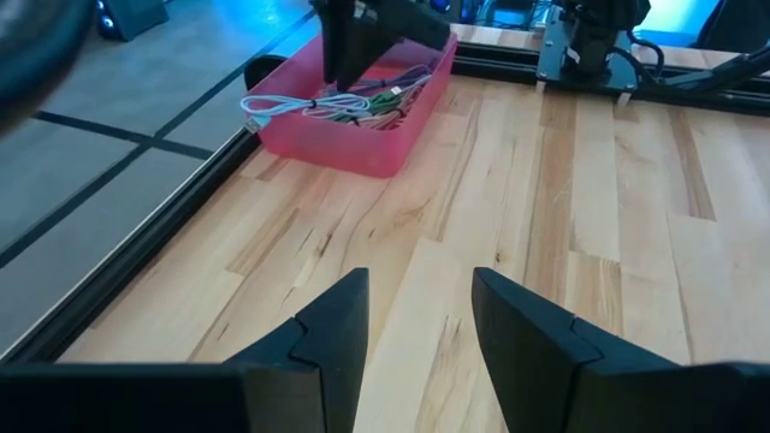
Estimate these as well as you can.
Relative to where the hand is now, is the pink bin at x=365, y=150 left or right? left
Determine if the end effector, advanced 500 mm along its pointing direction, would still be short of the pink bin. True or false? false
